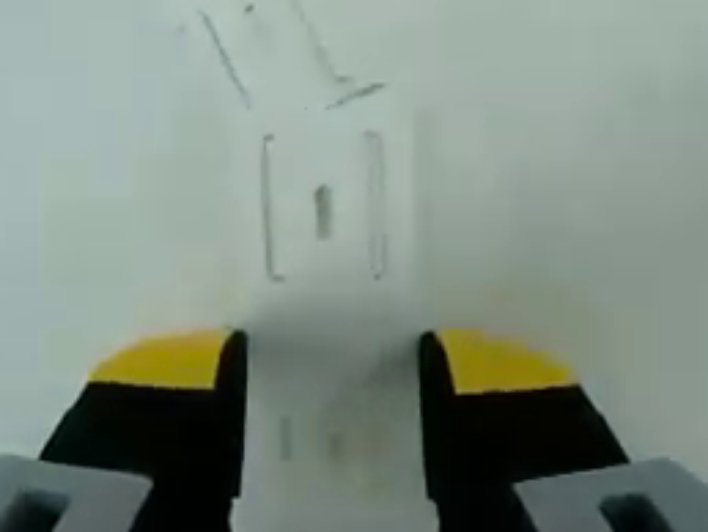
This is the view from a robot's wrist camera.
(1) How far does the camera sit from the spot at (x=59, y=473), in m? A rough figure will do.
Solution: I'd say 0.07 metres.
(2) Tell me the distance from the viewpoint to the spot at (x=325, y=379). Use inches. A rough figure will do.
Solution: 6 inches or so.
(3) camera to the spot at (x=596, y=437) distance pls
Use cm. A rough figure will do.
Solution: Roughly 8 centimetres from the viewpoint.
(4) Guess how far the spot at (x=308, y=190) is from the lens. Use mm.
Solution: That's 137 millimetres.
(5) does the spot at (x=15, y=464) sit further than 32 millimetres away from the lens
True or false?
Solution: True.
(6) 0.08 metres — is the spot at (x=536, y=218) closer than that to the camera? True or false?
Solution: False.
